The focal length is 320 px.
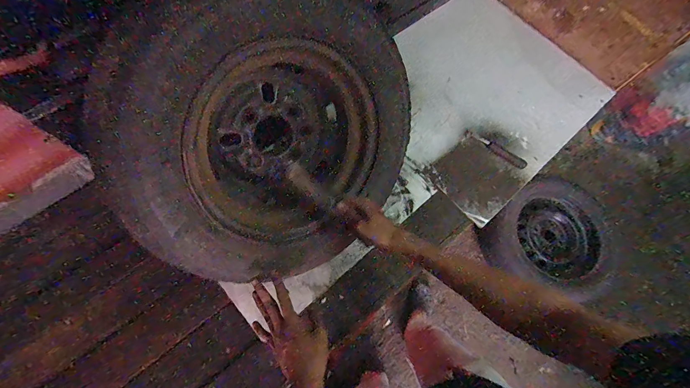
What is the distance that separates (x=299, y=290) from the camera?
67.5 centimetres

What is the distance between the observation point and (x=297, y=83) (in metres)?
0.569

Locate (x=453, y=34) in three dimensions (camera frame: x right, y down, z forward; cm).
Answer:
(27.5, -40.6, 81.5)

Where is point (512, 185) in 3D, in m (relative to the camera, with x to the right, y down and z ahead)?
(0.416, -0.021, 0.796)

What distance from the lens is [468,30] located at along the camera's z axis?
82.5 cm

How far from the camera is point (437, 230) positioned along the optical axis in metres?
0.751

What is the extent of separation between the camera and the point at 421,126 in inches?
31.93

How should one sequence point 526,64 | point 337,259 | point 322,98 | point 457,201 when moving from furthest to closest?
point 526,64
point 457,201
point 337,259
point 322,98

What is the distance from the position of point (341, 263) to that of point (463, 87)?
55.7 centimetres

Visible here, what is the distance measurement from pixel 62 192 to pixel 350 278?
656mm

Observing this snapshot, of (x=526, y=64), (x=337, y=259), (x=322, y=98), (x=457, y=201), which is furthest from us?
(x=526, y=64)

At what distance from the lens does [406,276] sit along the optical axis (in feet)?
2.271

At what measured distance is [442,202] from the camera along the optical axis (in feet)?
2.540

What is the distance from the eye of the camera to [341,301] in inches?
27.42

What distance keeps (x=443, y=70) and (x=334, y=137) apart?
40.1 cm

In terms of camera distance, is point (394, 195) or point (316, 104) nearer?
point (316, 104)

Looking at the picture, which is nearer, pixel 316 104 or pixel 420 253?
pixel 316 104

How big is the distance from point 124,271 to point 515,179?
95.4 cm

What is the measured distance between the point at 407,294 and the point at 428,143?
37.5 cm

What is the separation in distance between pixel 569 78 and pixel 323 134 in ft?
2.356

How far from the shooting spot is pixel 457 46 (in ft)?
2.742

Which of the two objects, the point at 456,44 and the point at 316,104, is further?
the point at 456,44

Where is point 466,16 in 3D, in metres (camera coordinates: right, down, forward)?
(0.310, -0.452, 0.815)
